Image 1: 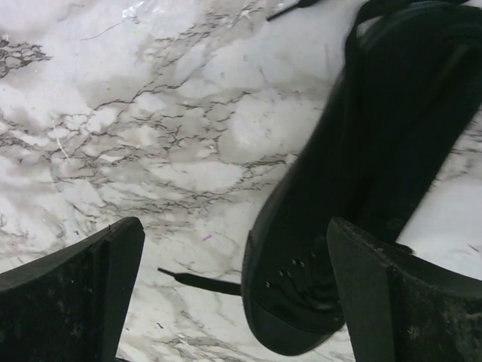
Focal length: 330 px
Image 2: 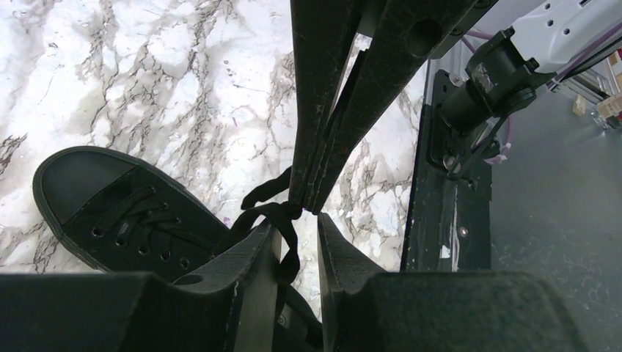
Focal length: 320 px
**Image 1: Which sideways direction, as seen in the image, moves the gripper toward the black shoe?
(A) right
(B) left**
(A) right

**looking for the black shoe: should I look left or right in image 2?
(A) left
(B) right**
(A) left

